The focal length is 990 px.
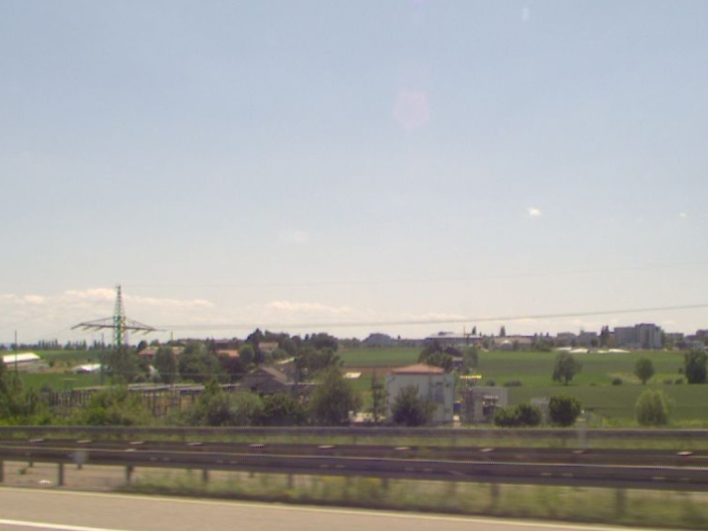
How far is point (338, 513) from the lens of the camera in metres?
14.7

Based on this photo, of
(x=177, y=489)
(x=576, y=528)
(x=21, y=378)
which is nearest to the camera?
(x=576, y=528)

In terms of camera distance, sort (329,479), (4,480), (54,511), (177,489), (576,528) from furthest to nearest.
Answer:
(4,480) > (177,489) > (329,479) > (54,511) > (576,528)

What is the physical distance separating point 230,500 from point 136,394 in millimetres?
31964

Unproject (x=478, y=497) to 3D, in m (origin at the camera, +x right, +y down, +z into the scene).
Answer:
(1.99, 3.54, 15.37)

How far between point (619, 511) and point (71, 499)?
30.5 ft

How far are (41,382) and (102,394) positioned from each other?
6264mm

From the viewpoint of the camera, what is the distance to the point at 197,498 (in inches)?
676

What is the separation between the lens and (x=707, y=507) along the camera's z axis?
14.1 m

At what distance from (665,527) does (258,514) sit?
5863mm

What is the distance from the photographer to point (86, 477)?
74.1 feet

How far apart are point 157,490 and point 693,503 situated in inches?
374

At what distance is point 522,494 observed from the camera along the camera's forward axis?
14869mm

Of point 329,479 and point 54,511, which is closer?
point 54,511

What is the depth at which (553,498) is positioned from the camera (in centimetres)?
1497

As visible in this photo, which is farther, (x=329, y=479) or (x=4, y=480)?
(x=4, y=480)

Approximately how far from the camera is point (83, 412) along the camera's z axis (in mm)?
45994

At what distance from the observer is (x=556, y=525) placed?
13.1 metres

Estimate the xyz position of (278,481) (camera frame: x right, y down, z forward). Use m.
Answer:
(-1.39, 3.79, 17.80)

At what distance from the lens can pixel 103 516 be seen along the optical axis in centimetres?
1413

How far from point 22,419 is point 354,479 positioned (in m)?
37.3

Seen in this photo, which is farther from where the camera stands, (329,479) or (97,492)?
(97,492)

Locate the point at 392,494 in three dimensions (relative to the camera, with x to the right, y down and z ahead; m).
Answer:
(0.62, 3.58, 15.74)
